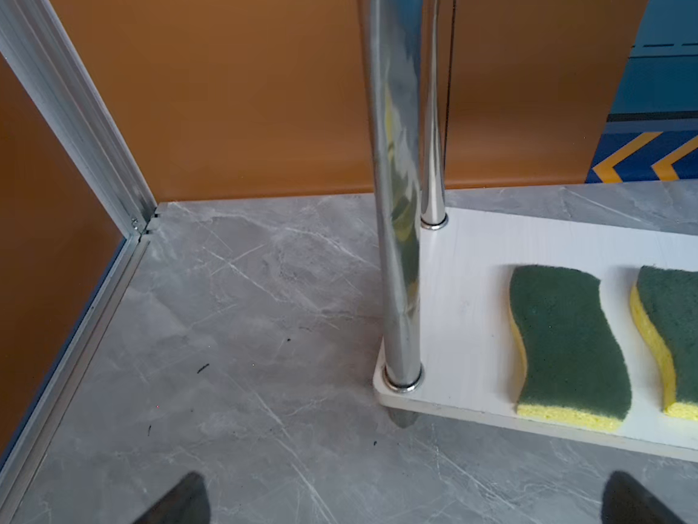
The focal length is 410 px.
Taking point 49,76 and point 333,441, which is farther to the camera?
point 49,76

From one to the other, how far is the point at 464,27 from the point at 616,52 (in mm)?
178

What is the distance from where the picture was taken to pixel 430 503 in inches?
11.58

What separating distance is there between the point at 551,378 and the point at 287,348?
240 millimetres

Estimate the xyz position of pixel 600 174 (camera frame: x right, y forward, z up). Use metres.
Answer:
(0.352, 0.525, 0.115)

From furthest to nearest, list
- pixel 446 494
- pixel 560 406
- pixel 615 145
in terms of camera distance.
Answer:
pixel 615 145 > pixel 446 494 > pixel 560 406

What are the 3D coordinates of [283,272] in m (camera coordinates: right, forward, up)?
(-0.069, 0.463, -0.011)

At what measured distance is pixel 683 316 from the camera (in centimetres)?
26.2

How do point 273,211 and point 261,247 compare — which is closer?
point 261,247

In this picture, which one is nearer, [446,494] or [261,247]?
[446,494]

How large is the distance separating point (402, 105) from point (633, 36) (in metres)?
0.427

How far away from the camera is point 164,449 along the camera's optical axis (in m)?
0.352

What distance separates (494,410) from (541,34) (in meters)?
0.373

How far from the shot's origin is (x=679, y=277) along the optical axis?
0.930 ft

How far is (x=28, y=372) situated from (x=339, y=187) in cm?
36.5

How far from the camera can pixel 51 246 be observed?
46.0 centimetres

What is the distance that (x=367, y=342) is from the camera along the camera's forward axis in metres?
0.390

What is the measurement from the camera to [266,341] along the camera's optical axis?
407 mm

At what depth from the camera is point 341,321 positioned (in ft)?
1.349

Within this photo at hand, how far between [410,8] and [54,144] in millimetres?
477

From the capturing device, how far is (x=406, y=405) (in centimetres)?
28.8

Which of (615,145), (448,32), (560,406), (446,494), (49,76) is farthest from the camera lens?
(615,145)

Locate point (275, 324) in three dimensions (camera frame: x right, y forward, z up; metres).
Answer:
(-0.070, 0.419, -0.058)
